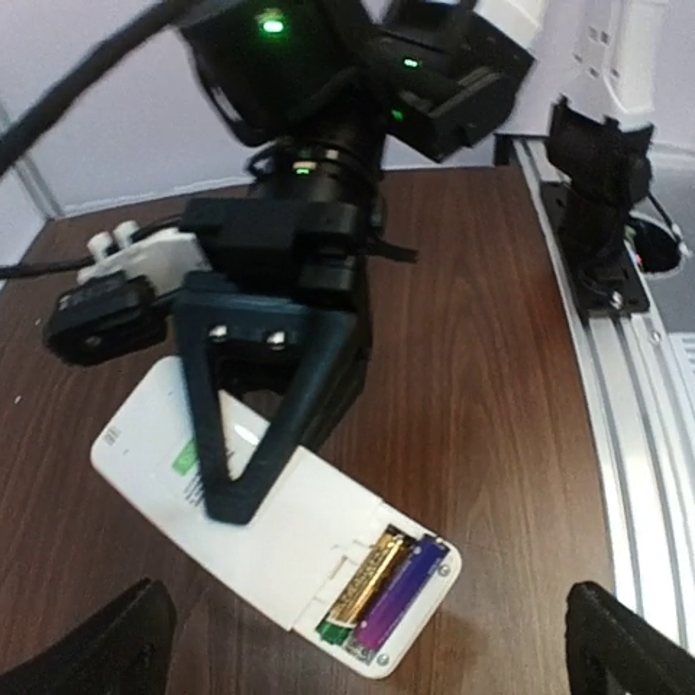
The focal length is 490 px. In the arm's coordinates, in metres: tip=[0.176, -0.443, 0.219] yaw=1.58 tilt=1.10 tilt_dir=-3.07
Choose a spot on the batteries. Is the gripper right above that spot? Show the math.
Batteries: pixel (374, 569)
Where the gripper would land: (390, 641)
Offset right in the picture ~ -0.004 m
Offset up in the picture ~ 0.024 m
Picture right, in the arm's axes = (cos(yaw), sin(yaw)) = (cos(1.58), sin(1.58)) = (-0.009, 1.000)
Picture up, in the arm's axes = (-sin(yaw), cos(yaw)) = (-1.000, -0.009)
Move = offset right * picture right + offset up * picture up = -0.004 * (-0.009, 1.000) + 0.024 * (-1.000, -0.009) = (-0.024, -0.004) m
New position = tip + move = (0.176, -0.443) + (-0.024, -0.004) = (0.152, -0.447) m
Distance to move = sqrt((-0.024)**2 + (-0.004)**2) = 0.024 m
Lined up (within 0.02 m)? 0.024 >= 0.02, so no
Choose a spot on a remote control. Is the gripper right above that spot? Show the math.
Remote control: pixel (307, 529)
Where the gripper would land: (390, 641)
Offset right in the picture ~ -0.026 m
Offset up in the picture ~ 0.036 m
Picture right, in the arm's axes = (cos(yaw), sin(yaw)) = (cos(1.58), sin(1.58)) = (-0.009, 1.000)
Picture up, in the arm's axes = (-sin(yaw), cos(yaw)) = (-1.000, -0.009)
Move = offset right * picture right + offset up * picture up = -0.026 * (-0.009, 1.000) + 0.036 * (-1.000, -0.009) = (-0.036, -0.026) m
New position = tip + move = (0.176, -0.443) + (-0.036, -0.026) = (0.140, -0.469) m
Distance to move = sqrt((-0.036)**2 + (-0.026)**2) = 0.044 m
Lined up (within 0.02 m)? 0.044 >= 0.02, so no
